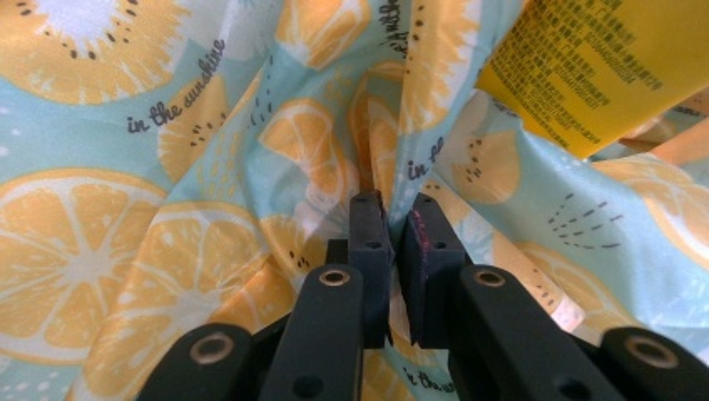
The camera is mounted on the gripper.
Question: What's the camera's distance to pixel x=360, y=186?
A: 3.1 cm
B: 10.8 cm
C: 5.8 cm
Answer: B

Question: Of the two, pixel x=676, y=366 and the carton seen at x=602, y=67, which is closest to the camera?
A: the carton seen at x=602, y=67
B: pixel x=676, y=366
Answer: B

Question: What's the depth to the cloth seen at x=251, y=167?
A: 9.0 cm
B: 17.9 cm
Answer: A

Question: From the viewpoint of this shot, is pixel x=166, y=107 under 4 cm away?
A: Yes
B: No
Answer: B

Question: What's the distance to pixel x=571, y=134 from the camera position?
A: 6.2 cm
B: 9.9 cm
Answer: B

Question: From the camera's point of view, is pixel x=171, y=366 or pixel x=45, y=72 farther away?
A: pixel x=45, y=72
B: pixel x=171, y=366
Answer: A

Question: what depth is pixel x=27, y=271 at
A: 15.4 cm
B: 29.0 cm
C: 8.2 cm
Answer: C

